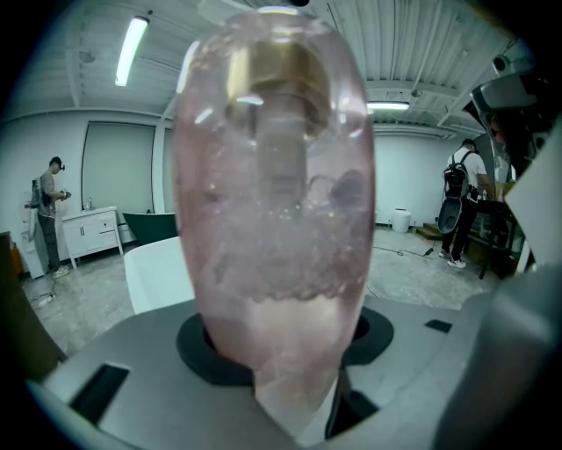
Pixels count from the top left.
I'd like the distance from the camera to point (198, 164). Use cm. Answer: Roughly 8 cm.
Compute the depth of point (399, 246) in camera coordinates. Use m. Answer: Roughly 1.78 m.
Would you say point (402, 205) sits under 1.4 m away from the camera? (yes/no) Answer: No.
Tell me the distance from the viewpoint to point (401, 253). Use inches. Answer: Roughly 60 in.
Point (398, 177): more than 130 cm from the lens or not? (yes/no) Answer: Yes.
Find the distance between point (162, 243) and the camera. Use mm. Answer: Roughly 457 mm.
